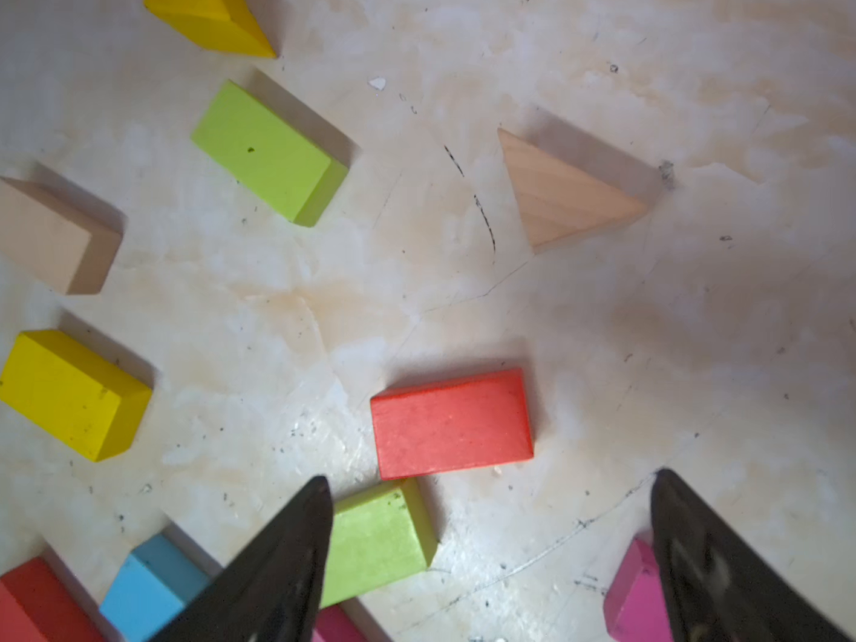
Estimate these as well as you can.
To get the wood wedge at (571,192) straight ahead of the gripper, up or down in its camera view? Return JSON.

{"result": "up"}

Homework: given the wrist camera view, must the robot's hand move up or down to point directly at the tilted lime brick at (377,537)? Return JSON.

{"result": "down"}

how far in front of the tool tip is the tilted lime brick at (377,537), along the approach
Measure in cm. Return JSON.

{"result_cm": 3.4}

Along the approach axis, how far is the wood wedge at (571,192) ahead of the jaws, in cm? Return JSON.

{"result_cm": 6.9}

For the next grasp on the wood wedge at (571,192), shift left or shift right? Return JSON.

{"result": "right"}

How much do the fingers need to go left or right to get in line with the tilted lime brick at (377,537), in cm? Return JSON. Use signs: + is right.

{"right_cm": -4.1}

